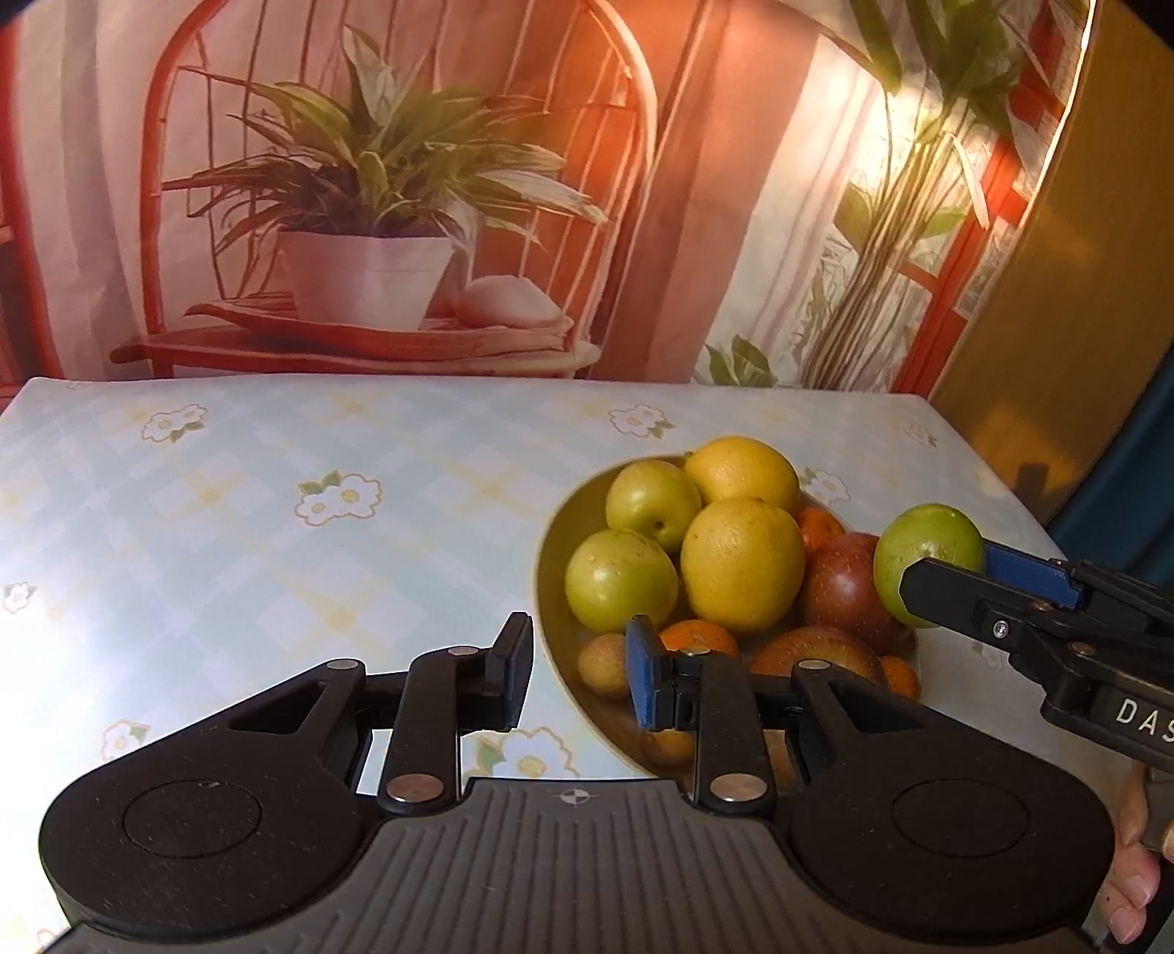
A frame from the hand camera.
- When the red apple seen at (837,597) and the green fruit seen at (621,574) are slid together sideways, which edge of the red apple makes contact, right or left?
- left
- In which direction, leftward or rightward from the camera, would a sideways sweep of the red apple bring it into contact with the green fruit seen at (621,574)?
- leftward
